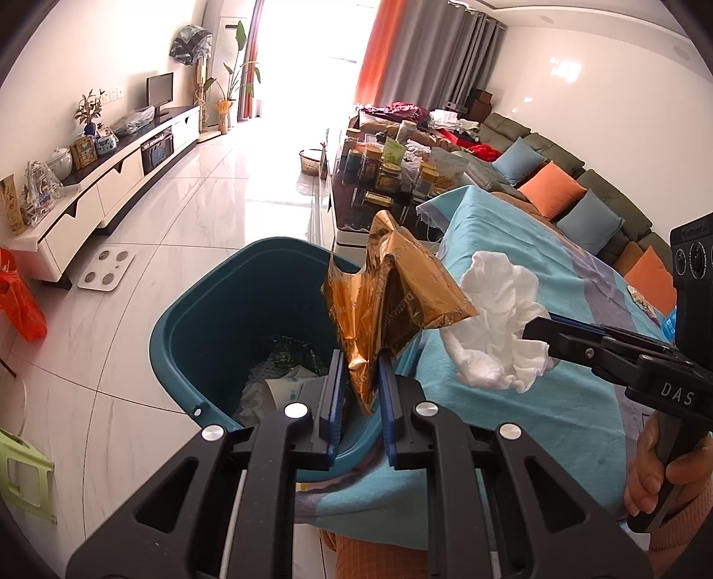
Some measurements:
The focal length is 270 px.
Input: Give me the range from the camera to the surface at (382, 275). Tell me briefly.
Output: The surface at (382, 275) sits 11.0 cm from the camera.
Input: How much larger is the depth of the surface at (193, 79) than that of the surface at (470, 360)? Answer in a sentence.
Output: From the camera, the surface at (193, 79) is more distant than the surface at (470, 360) by 169.8 cm.
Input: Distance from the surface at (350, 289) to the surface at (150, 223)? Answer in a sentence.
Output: The distance separating the surface at (150, 223) and the surface at (350, 289) is roughly 159.5 cm.
